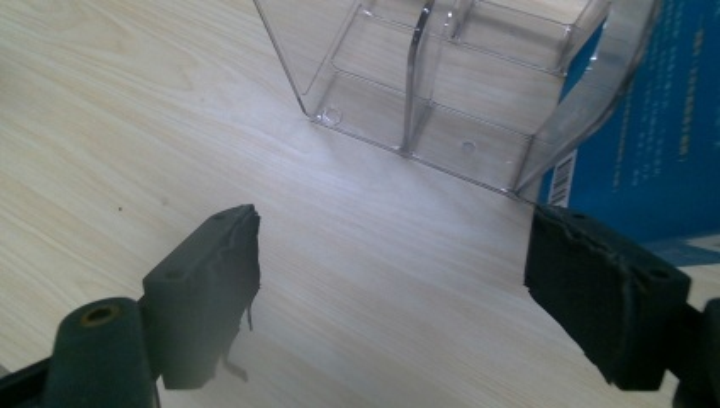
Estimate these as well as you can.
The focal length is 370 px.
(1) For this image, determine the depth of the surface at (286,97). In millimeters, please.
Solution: 284 mm.
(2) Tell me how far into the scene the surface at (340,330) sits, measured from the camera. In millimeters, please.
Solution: 239 mm.
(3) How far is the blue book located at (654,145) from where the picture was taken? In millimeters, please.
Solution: 134 mm.
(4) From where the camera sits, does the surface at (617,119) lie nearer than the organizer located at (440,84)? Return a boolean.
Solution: True
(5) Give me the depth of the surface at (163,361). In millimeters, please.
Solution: 68 mm.
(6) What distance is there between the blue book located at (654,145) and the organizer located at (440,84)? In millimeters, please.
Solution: 162 mm.
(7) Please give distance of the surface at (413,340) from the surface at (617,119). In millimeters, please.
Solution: 163 mm.
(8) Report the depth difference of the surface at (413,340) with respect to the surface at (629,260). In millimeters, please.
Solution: 164 mm.
